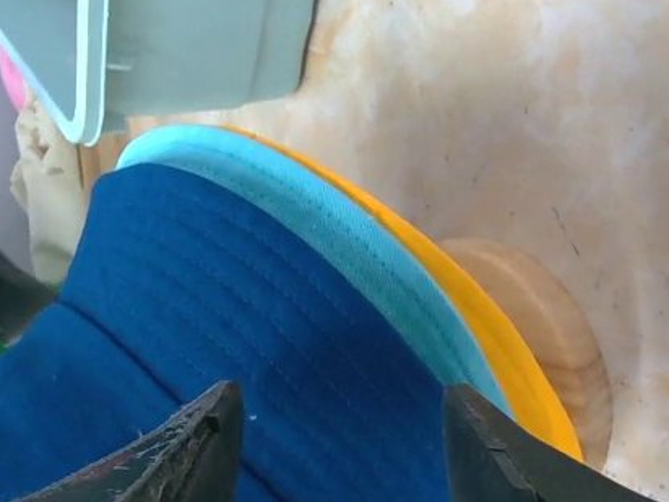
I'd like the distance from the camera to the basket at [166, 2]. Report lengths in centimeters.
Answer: Looks like 32.6 cm.
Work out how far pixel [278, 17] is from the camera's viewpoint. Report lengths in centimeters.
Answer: Roughly 37.7 cm from the viewpoint.
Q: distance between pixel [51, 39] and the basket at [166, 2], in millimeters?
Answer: Approximately 156 mm.
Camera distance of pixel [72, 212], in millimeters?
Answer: The camera is 688 mm from pixel [72, 212].
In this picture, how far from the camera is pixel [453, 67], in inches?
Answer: It's roughly 12.4 in from the lens.
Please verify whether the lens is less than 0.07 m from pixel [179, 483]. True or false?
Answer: false
